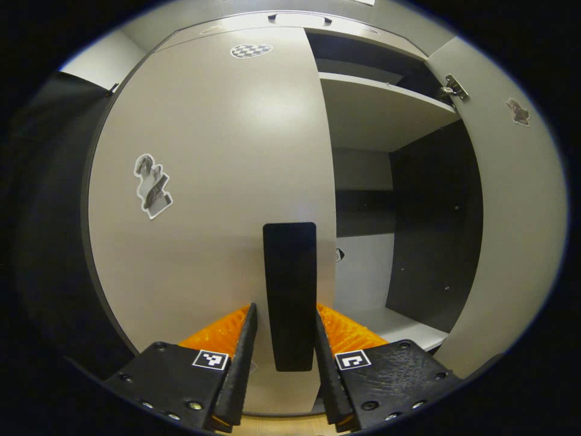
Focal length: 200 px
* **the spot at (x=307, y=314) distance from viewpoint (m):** 0.118
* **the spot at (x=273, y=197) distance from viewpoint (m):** 0.149
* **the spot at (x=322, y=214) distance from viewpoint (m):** 0.152
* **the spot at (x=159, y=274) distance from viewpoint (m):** 0.138
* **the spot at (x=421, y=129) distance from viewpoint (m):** 0.266
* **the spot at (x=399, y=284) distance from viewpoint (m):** 0.405
